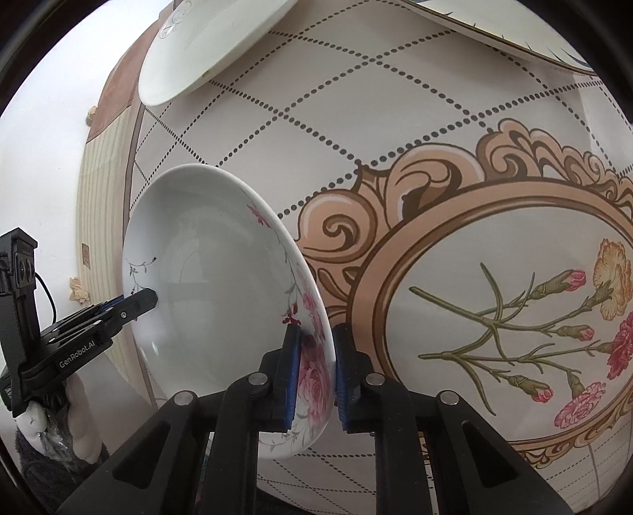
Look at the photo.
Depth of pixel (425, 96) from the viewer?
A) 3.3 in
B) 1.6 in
A)

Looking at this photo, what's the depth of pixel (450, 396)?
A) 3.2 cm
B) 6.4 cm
B)

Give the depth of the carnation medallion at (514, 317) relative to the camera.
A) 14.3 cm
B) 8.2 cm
B)

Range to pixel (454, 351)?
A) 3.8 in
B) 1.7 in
A)

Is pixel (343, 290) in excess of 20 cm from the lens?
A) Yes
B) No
B)

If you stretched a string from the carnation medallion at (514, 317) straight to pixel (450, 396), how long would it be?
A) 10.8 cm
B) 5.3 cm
B)

